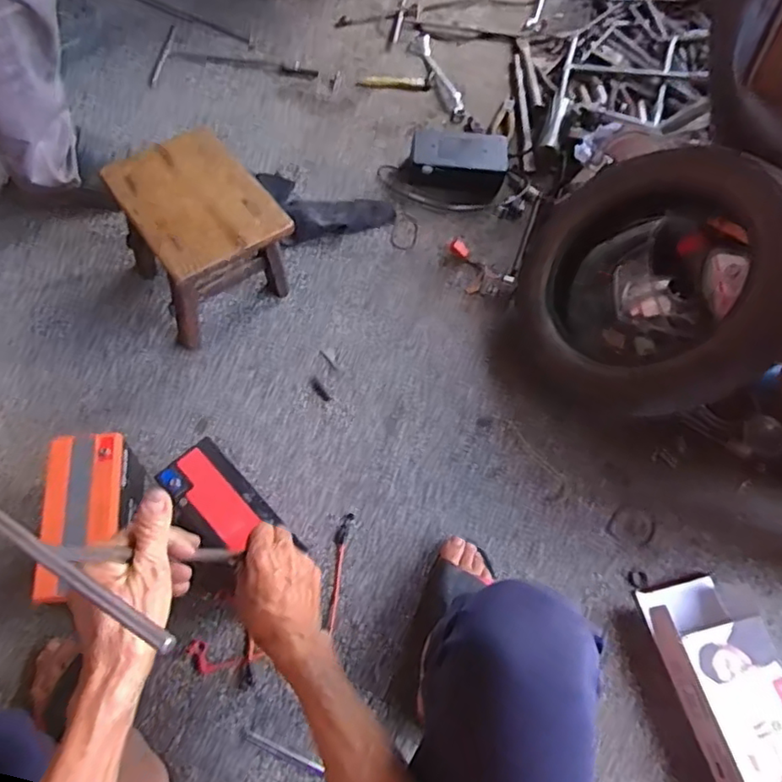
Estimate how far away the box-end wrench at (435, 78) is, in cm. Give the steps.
Edge pixels: (417, 36), (464, 121)
True size across the view ~ 19.7 cm
Size in the image = sqrt((464 - 417)**2 + (121 - 36)**2) = 97 px
Focal length ~ 600 px
Depth = focal length * true size / size in the image = 600 * 19.7 / 97 = 121.9 cm
